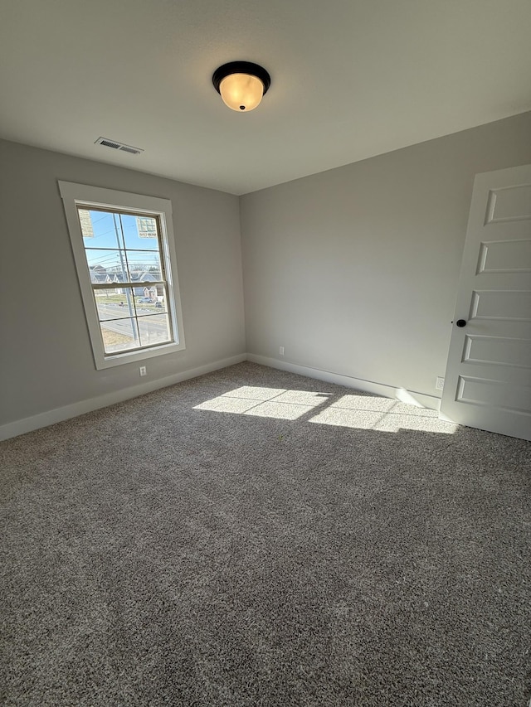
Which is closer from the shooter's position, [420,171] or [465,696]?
[465,696]

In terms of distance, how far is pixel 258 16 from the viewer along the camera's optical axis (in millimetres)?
1286

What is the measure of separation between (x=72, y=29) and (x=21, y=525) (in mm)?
2661

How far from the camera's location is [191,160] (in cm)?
285

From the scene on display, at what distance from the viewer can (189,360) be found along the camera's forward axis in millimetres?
4031

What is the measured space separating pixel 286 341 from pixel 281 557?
2956 millimetres

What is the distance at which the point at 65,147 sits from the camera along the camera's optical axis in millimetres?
2525

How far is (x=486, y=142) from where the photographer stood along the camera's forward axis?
2.30 metres

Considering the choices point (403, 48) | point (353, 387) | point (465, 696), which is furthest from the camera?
point (353, 387)

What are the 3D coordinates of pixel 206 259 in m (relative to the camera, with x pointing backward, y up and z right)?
(-3.93, 1.30, -0.82)

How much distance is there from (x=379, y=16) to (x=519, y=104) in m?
1.50

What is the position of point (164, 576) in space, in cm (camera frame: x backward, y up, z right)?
(-144, -112, -51)

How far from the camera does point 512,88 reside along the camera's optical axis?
1.84 m

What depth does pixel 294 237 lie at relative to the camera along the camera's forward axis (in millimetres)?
3717

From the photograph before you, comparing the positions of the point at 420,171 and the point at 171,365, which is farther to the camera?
the point at 171,365

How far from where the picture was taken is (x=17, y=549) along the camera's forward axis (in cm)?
159

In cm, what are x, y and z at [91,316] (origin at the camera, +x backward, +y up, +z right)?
(-300, 39, -183)

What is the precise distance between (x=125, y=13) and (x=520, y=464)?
3597 millimetres

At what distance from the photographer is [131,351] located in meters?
3.46

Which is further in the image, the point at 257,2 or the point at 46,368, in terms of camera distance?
the point at 46,368

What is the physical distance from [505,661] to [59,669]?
1.71m

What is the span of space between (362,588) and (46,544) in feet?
5.63

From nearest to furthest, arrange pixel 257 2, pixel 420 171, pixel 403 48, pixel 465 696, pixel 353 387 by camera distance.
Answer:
pixel 465 696 < pixel 257 2 < pixel 403 48 < pixel 420 171 < pixel 353 387
